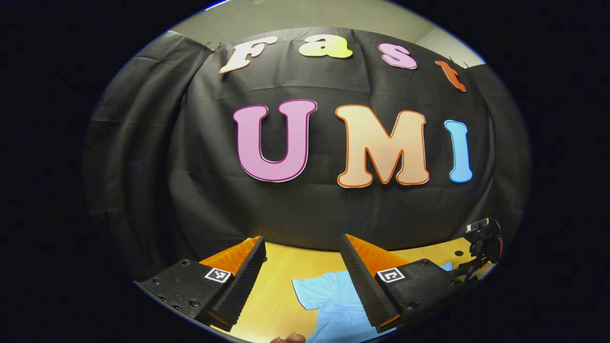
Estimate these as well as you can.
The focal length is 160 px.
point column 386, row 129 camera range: 41 centimetres
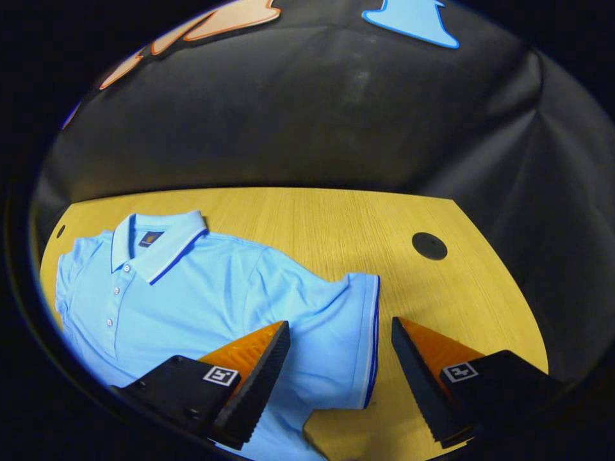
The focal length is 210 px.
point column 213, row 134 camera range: 25 centimetres
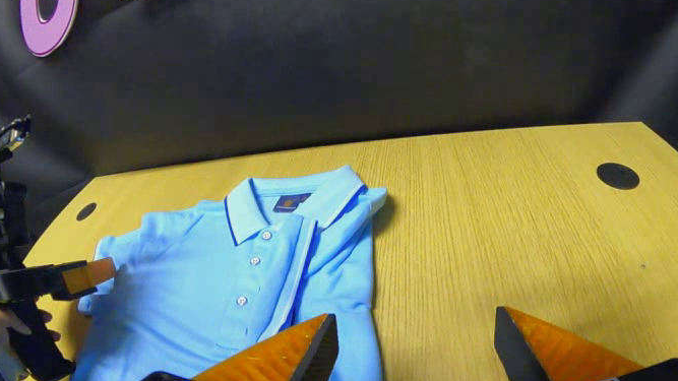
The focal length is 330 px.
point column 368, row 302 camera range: 22 centimetres
